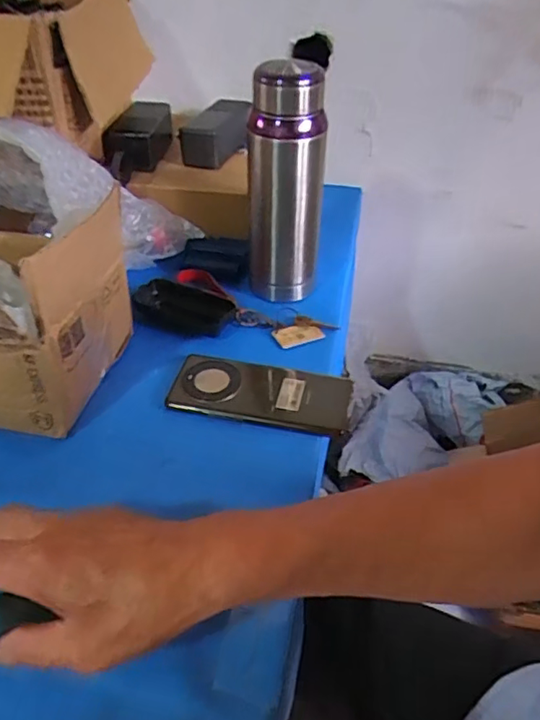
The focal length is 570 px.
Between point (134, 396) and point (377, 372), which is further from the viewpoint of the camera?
point (377, 372)

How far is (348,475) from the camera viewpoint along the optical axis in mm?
1042

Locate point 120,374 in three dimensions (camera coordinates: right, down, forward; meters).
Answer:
(-0.144, 0.014, 0.555)

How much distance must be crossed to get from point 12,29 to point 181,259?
0.270 m

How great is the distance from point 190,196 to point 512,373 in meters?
0.683

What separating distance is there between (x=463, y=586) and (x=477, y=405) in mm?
791

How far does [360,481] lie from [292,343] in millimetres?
534

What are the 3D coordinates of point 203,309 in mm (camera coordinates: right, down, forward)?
(-70, -54, 613)

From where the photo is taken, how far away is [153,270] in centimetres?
66.0

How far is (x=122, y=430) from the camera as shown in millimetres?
497

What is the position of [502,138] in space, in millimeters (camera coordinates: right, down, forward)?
(325, -309, 803)

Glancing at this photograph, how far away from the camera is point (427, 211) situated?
0.922 m

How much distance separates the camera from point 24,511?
13.24 inches

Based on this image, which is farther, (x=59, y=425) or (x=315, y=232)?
(x=315, y=232)

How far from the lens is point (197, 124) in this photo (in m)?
0.725

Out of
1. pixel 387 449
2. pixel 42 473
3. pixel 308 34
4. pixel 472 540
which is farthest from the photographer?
pixel 387 449

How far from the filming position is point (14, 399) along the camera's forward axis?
0.468 meters

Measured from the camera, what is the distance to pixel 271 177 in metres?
0.551

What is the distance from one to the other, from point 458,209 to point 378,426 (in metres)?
0.394

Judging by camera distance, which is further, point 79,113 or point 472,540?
point 79,113

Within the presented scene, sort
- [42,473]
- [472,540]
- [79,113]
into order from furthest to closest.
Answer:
1. [79,113]
2. [42,473]
3. [472,540]

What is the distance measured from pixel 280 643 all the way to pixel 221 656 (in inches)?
1.47

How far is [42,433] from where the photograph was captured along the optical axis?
48.9 cm
